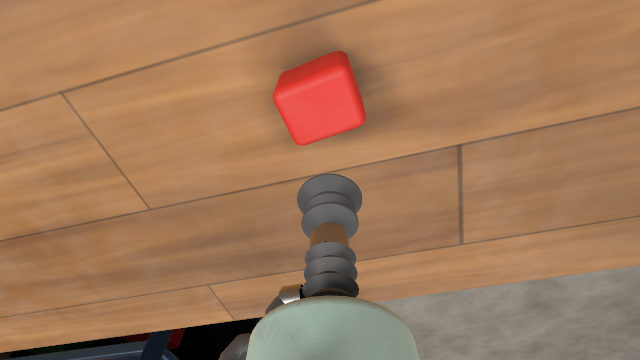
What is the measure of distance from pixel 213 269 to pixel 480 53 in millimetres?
380

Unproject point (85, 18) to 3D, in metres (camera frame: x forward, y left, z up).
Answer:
(0.248, 0.179, 0.123)

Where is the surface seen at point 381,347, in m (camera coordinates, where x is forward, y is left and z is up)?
(0.062, -0.012, -0.032)

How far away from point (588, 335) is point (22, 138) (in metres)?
2.80

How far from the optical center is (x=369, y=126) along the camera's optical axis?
29.7cm

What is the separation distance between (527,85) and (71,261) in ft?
1.79

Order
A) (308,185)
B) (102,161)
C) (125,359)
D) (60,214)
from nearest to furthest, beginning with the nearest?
1. (308,185)
2. (102,161)
3. (60,214)
4. (125,359)

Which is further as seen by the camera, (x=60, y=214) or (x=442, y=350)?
(x=442, y=350)

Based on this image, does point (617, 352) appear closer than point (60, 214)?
No

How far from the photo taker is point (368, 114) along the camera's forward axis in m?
0.29

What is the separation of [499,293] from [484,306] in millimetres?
134

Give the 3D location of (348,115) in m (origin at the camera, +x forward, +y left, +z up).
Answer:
(0.237, -0.021, 0.047)

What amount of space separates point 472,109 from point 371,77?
95mm

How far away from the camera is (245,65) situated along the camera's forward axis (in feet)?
0.87

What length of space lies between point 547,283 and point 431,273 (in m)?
1.75

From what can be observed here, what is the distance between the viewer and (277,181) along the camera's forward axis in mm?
336

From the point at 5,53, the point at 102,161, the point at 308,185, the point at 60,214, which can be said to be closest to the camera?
the point at 308,185

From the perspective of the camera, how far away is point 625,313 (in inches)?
74.09

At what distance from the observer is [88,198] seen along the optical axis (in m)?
0.35

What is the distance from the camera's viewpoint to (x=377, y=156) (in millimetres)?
316

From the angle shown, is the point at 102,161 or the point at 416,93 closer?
the point at 416,93

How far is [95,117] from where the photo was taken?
0.974 ft

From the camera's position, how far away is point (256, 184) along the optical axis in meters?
0.34
